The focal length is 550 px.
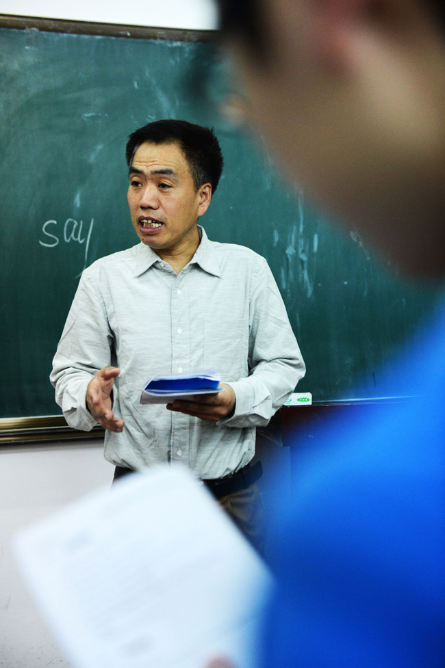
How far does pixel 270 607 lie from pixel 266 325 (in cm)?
94

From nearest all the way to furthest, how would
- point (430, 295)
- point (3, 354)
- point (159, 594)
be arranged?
point (159, 594)
point (3, 354)
point (430, 295)

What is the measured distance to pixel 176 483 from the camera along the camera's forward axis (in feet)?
2.00

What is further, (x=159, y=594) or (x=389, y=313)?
(x=389, y=313)

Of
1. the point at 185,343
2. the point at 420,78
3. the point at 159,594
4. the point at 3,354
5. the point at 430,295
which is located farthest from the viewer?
the point at 430,295

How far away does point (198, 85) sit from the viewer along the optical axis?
206 centimetres

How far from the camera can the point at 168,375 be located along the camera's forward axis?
1049mm

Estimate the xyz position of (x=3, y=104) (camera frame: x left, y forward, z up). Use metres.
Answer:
(0.75, 1.89, 0.79)

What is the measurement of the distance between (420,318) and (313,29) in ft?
4.31

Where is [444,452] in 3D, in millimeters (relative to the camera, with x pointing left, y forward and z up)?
(-255, 633, -136)

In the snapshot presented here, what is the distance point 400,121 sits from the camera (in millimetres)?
1160

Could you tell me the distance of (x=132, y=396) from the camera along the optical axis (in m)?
1.38

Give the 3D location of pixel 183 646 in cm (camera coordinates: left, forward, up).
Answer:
(3, 50, -28)

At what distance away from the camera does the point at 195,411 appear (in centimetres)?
121

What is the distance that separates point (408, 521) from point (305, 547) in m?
0.13

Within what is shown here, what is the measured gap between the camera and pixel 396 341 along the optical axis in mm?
2225

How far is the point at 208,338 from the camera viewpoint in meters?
1.45

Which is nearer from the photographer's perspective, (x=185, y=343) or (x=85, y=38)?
(x=185, y=343)

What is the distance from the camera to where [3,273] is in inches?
75.4

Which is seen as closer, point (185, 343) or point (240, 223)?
point (185, 343)

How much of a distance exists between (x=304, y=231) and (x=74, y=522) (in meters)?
1.78

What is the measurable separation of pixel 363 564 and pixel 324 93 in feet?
3.62

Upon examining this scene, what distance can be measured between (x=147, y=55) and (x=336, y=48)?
1077 mm
